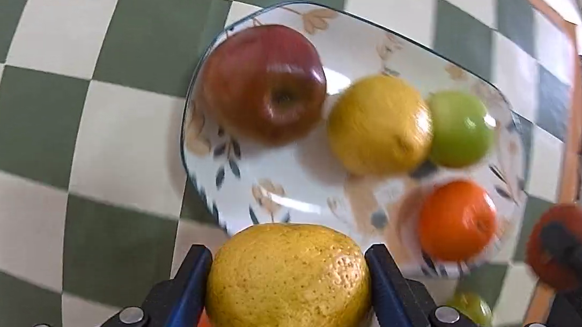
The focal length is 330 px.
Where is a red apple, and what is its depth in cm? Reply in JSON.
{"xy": [263, 76], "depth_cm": 14.2}
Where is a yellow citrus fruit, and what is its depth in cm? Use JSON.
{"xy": [287, 290], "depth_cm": 8.5}
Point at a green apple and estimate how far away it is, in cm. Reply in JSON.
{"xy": [463, 125], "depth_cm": 18.5}
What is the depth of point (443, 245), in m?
0.198
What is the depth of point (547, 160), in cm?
28.7
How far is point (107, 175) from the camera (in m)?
0.189
